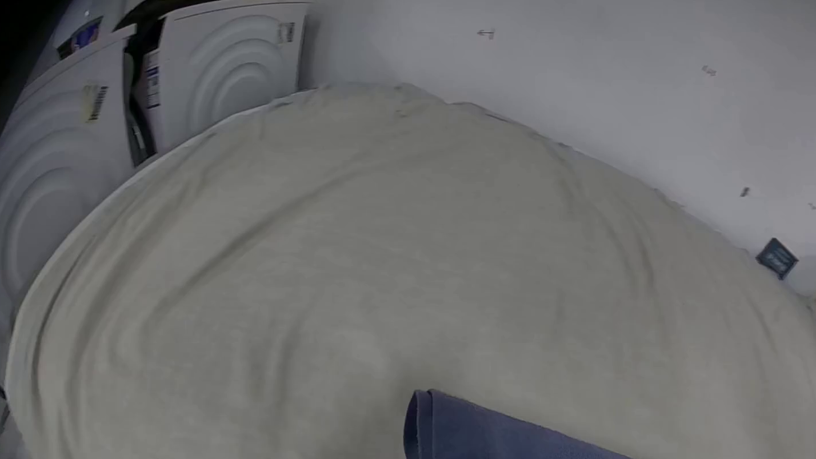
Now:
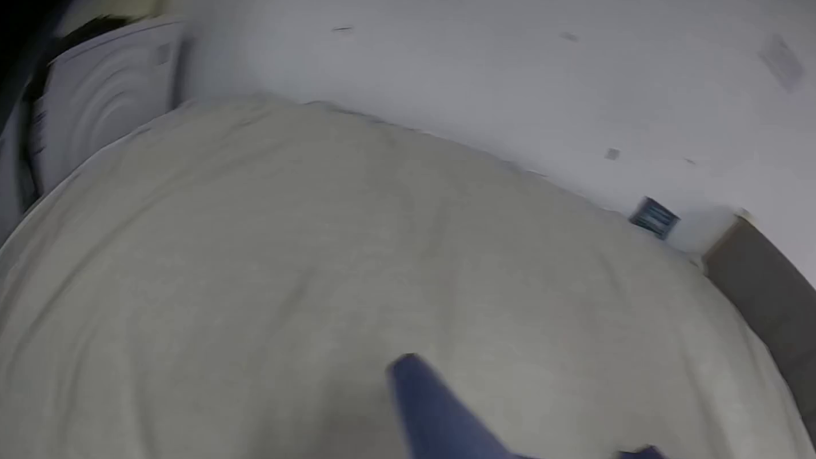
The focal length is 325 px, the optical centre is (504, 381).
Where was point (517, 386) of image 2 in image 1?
[712, 394]
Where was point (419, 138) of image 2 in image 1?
[576, 153]
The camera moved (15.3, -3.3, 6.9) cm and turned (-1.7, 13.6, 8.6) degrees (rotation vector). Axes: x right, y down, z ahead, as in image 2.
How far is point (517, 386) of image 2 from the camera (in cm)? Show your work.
Match in image 1: (712, 394)
Lens distortion: too large to triangulate
Depth ≈ 32.8 cm
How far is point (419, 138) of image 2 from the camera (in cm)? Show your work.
Match in image 1: (576, 153)
Lens distortion: too large to triangulate
Depth ≈ 70.6 cm
